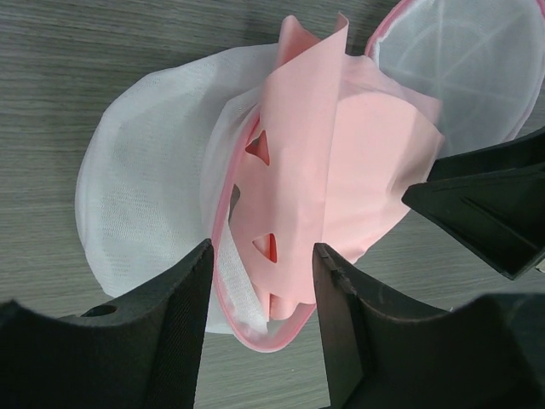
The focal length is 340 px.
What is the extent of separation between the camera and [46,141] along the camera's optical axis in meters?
0.195

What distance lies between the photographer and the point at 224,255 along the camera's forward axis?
0.191 meters

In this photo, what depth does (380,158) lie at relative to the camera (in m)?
0.218

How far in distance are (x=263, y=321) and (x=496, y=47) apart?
29.9 cm

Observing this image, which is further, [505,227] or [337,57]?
[505,227]

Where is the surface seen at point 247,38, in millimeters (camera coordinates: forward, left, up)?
(216, 17, 109)

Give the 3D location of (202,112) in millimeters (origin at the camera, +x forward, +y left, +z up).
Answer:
(214, 46, 60)

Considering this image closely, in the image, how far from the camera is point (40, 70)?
0.184 metres

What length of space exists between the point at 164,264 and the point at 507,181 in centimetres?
22.0

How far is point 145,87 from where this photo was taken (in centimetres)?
20.0

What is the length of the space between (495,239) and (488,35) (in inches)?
7.43

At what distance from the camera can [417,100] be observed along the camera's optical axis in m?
0.235

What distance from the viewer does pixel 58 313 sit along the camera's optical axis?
22.7cm

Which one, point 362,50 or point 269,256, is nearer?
point 269,256

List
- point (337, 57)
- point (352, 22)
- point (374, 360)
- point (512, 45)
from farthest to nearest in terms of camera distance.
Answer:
point (512, 45) > point (352, 22) > point (337, 57) > point (374, 360)

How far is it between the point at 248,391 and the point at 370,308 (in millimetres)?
283

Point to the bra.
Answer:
(332, 171)

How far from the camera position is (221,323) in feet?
0.692
